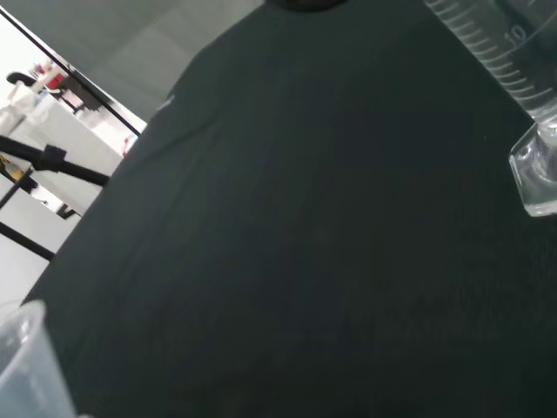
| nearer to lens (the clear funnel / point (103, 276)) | Not in the image. |
